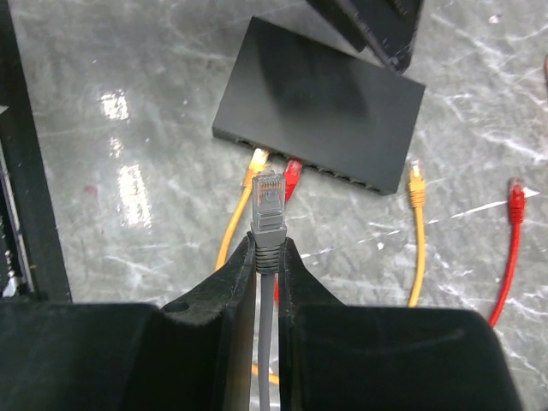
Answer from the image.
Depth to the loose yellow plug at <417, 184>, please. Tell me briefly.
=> Approximately 0.297 m.
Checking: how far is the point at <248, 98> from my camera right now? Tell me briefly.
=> 0.265 m, roughly.
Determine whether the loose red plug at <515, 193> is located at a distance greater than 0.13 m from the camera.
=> Yes.
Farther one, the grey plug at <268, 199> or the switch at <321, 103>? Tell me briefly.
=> Farther: the switch
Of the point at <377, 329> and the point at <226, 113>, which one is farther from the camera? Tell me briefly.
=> The point at <226, 113>, it's more distant.
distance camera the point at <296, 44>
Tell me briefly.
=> Roughly 0.273 m from the viewpoint.
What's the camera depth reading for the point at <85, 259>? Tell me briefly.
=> Maybe 0.262 m.
